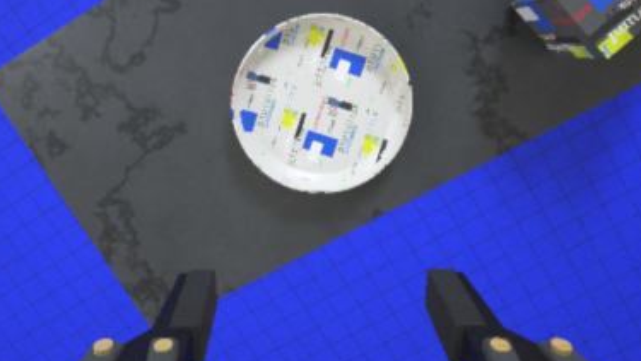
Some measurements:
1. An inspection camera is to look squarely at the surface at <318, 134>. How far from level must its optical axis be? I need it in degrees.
90
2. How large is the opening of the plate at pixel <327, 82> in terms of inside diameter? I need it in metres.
0.128
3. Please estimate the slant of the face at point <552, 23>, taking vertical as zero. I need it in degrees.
0
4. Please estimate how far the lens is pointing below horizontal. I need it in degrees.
74
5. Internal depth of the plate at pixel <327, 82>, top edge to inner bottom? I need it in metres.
0.014
